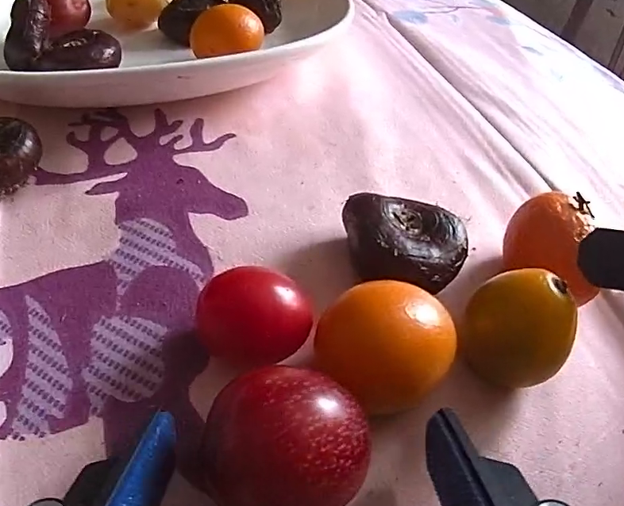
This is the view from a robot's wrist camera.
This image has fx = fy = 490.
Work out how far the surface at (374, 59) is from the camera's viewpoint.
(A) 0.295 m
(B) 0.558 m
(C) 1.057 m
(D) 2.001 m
A
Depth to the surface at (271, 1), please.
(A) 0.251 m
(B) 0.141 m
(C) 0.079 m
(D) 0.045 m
A
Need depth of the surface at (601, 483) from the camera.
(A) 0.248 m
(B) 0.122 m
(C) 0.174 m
B
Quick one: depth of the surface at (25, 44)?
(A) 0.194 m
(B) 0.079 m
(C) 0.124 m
A
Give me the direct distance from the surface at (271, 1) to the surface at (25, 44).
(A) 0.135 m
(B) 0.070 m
A
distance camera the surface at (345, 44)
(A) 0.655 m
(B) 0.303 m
B
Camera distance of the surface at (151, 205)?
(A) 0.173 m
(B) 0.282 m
A
